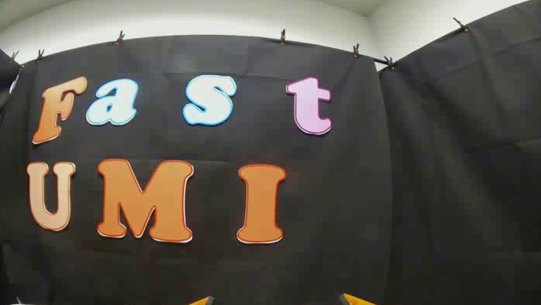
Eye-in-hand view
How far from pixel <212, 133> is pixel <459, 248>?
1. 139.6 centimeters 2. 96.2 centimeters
2
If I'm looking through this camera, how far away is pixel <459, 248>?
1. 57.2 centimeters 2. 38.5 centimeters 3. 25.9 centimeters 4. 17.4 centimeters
1
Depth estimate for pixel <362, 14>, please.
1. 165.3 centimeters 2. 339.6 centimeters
1
